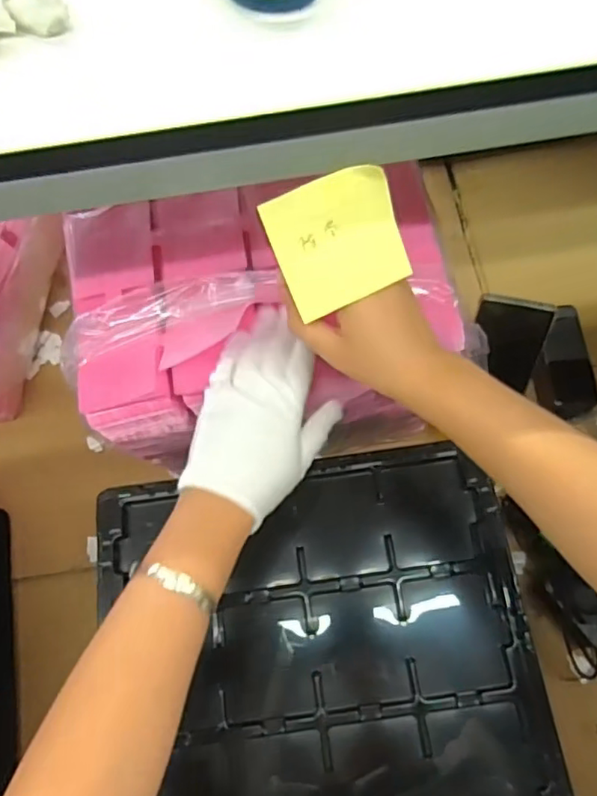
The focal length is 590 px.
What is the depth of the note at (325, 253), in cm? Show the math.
Edge pixels: (277, 264), (395, 214)
Physical size ≈ 7.7 cm
Size in pixels = √((395 − 277)² + (264 − 214)²) = 128 px
Depth = focal length × physical size / size in pixels = 590 × 7.7 / 128 = 35.5 cm
